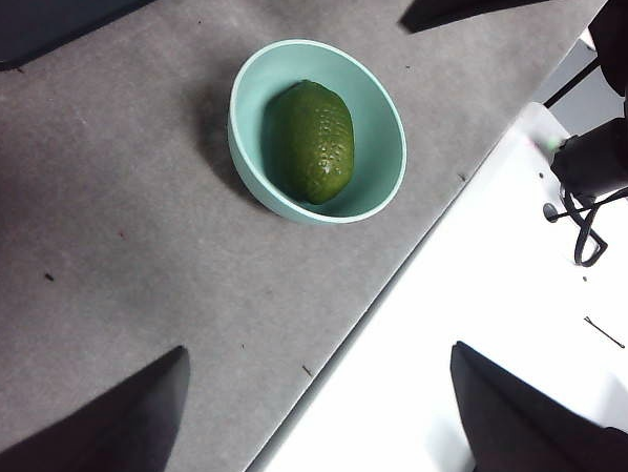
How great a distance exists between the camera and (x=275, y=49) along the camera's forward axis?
0.976ft

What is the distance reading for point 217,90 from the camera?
0.333 m

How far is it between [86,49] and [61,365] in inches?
7.41

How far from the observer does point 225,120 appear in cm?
33.0

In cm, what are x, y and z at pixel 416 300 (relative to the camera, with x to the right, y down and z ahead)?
(7.8, 4.9, 36.0)

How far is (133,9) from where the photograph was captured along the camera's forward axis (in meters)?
0.321

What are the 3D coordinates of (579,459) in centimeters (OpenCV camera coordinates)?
(4.0, 3.3, 7.0)

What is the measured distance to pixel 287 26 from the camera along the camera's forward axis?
374 millimetres

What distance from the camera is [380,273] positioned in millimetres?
351

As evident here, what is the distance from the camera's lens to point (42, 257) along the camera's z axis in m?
0.259

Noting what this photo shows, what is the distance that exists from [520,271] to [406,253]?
120 millimetres

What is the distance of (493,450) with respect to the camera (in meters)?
0.096

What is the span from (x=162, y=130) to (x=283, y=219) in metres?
0.096

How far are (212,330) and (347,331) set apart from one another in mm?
93

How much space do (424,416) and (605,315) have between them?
0.233 metres

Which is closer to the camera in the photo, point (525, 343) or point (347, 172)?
point (347, 172)

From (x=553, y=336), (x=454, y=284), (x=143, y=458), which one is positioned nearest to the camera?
(x=143, y=458)

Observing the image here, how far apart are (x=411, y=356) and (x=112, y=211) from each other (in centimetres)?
22.3

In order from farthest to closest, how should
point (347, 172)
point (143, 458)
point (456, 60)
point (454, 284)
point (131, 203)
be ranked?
point (456, 60) → point (454, 284) → point (347, 172) → point (131, 203) → point (143, 458)

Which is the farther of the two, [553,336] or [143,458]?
[553,336]

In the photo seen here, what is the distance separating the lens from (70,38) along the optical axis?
0.296 meters

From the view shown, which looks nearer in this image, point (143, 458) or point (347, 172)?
point (143, 458)

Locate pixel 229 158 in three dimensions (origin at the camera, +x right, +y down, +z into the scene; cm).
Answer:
(-5.7, -5.3, 32.4)
